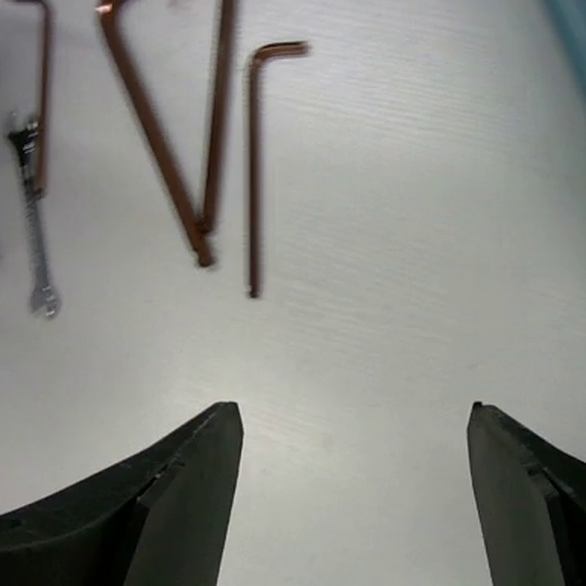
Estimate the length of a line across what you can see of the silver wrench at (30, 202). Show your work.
Physical size ≈ 12.6 cm
Edge pixels: (21, 125), (45, 318)
Size in pixels = √((45 − 21)² + (318 − 125)²) = 194 px
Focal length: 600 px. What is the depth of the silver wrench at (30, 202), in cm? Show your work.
Depth = focal length × physical size / size in pixels = 600 × 12.6 / 194 = 39.0 cm
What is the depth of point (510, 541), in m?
0.109
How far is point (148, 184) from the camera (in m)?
0.367
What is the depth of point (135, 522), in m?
0.082
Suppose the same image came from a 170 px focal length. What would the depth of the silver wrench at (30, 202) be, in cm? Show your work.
Depth = focal length × physical size / size in pixels = 170 × 12.6 / 194 = 11.0 cm
